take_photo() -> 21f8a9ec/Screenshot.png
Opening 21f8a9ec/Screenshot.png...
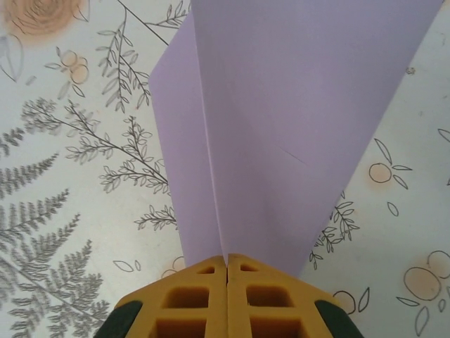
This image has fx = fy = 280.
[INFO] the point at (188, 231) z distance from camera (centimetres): 11.5
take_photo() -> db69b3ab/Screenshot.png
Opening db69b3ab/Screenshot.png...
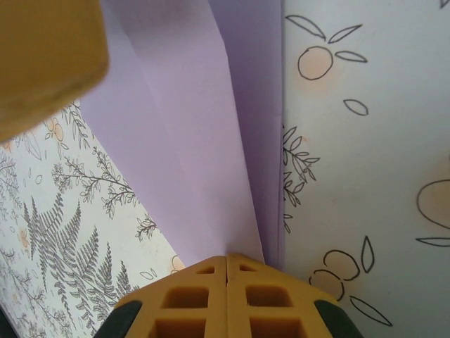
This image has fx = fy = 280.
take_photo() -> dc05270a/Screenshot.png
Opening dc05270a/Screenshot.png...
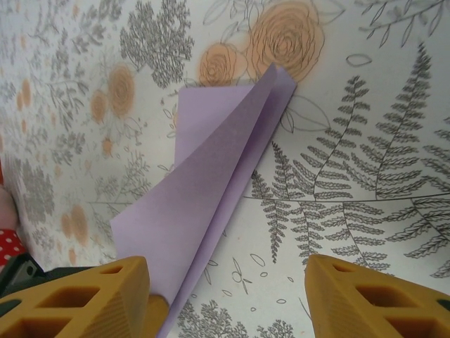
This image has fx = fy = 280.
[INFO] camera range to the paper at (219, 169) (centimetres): 13.1
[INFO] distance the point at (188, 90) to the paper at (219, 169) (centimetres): 6.1
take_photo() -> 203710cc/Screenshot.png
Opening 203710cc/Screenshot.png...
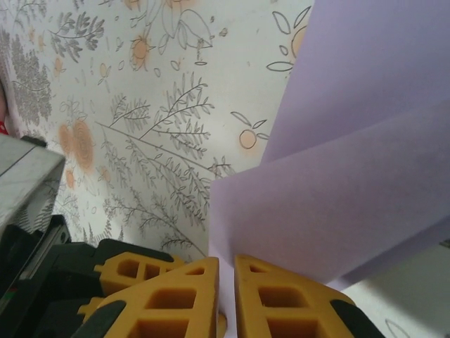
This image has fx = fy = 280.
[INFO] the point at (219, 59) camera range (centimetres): 11.9
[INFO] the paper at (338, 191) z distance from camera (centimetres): 6.9
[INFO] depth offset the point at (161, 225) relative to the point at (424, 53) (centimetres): 10.1
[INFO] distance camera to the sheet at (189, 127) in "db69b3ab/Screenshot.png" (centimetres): 9.3
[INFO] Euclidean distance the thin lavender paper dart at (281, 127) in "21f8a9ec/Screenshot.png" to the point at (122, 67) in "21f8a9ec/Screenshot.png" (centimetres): 7.9
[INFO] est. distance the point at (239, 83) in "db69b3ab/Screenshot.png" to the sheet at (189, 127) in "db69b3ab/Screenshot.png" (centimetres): 2.4
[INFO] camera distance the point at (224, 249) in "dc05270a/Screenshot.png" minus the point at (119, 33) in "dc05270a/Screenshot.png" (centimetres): -5.0
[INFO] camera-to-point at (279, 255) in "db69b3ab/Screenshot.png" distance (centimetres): 8.3
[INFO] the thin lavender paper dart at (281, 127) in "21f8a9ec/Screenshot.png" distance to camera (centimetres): 11.6
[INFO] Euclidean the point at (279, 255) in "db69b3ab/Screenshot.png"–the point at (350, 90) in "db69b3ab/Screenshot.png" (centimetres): 5.0
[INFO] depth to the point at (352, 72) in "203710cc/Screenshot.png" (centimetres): 8.3
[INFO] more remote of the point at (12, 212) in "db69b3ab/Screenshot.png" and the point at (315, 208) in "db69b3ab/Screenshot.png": point at (12, 212) in "db69b3ab/Screenshot.png"
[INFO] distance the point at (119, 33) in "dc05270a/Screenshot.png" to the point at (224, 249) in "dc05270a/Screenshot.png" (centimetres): 18.3
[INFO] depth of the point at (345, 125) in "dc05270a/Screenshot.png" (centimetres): 11.3
